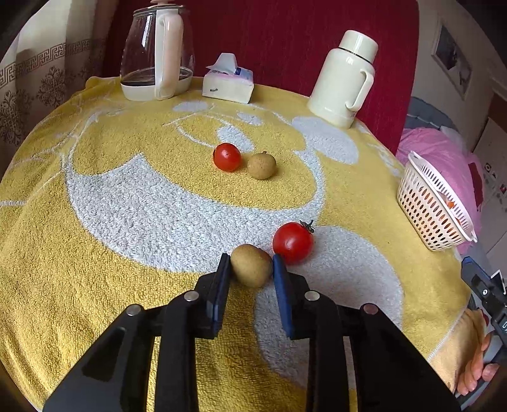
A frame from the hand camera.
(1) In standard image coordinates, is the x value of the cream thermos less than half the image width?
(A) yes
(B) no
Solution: B
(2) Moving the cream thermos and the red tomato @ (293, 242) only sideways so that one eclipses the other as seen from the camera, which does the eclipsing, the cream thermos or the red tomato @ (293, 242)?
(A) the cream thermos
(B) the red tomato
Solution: B
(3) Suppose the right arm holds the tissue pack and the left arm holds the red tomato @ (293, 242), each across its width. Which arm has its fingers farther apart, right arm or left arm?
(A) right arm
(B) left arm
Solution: A
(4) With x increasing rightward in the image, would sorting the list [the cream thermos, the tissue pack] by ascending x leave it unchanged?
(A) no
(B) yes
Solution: A
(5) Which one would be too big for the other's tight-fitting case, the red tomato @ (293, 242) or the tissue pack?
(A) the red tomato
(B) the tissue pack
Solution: B
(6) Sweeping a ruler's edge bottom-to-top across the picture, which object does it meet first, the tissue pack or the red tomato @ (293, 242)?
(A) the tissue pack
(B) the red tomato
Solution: B
